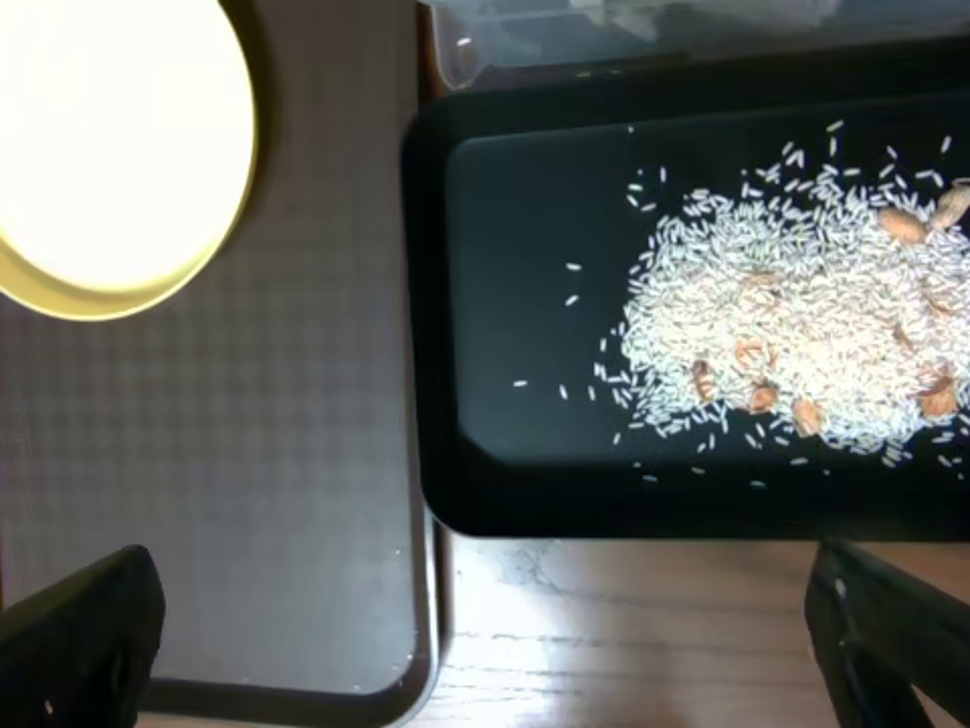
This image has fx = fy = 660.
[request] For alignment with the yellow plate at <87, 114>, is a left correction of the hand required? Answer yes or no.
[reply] Yes.
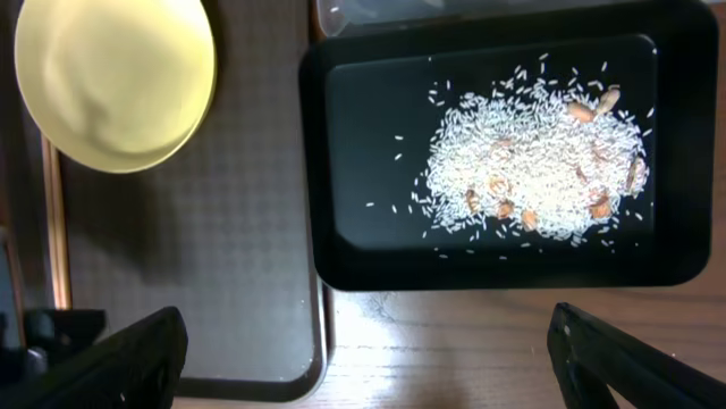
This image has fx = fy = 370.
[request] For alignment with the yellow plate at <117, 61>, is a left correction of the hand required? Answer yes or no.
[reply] Yes.
